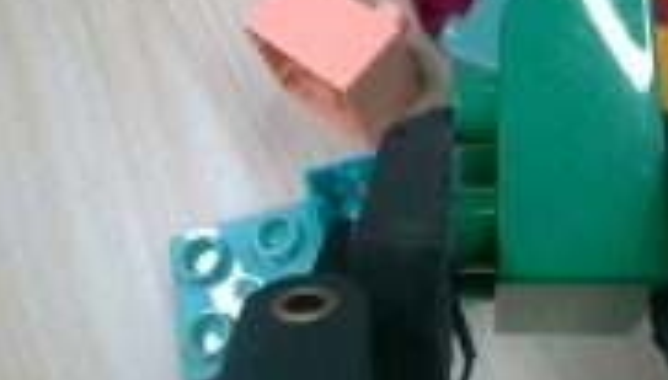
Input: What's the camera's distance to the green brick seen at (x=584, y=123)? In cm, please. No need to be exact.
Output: The green brick seen at (x=584, y=123) sits about 9 cm away.
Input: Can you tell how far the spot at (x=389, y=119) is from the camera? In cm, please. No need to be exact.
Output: That's 19 cm.
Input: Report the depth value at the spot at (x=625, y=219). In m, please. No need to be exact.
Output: Depth: 0.09 m.
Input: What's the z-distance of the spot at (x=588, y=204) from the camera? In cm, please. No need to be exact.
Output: Roughly 9 cm.
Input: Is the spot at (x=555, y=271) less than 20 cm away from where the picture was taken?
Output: Yes.
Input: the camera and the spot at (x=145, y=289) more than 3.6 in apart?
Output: Yes.
